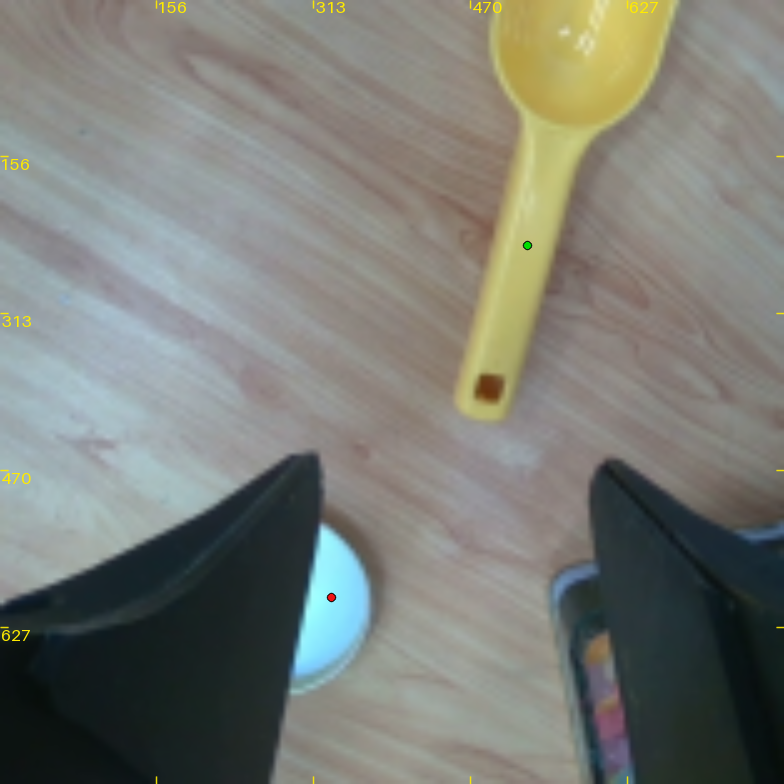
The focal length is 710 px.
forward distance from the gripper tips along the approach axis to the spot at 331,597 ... 4.3 cm.
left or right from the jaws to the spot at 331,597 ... Left.
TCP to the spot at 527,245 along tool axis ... 12.0 cm.
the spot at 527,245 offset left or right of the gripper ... 2.7 cm right.
